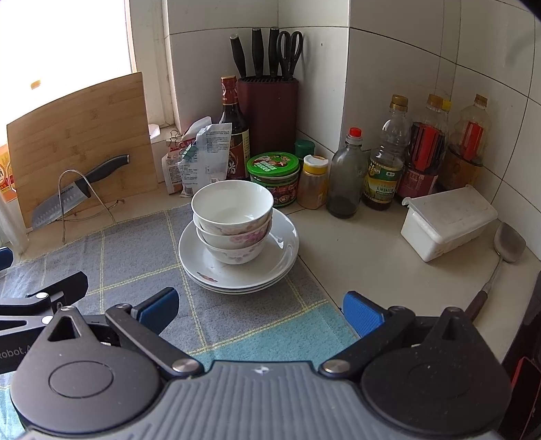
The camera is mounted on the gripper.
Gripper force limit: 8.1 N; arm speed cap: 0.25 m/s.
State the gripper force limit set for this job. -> 8.1 N
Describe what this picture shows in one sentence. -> A black two-fingered gripper is over a kitchen counter with stacked bowls on plates, bottles and jars, a wooden board, a cleaver and a knife block.
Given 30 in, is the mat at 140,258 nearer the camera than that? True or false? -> True.
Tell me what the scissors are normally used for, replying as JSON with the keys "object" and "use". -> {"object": "scissors", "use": "cutting things such as food packaging or paper"}
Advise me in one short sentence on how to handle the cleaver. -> Grip it by its black handle and keep clear of the blade's edge.
